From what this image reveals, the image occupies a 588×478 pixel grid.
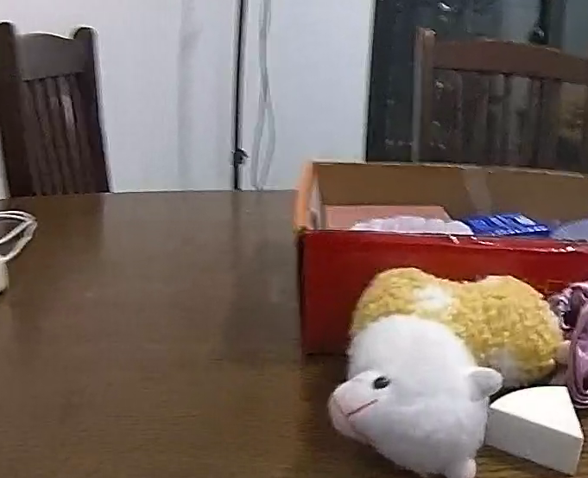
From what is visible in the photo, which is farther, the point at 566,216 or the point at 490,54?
the point at 490,54

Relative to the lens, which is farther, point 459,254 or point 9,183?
point 9,183

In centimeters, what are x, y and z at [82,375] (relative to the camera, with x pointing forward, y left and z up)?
(33.5, 11.8, -6.9)

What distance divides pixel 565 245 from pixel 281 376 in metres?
0.166

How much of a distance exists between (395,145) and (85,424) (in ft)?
6.333

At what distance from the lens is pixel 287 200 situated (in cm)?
71.5

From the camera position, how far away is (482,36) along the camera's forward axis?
2018mm

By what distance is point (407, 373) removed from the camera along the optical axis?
239 mm

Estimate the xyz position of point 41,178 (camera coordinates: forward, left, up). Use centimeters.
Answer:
(91.9, 38.2, 10.1)

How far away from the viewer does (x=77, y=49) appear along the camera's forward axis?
109.3 centimetres

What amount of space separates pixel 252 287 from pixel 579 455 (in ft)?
0.851

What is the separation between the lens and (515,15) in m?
1.994

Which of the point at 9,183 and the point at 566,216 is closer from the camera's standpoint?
the point at 566,216

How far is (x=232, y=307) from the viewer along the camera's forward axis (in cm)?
41.8

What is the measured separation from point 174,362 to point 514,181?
34.9cm

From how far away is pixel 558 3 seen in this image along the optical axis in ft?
6.293

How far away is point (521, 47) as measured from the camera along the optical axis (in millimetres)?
1263
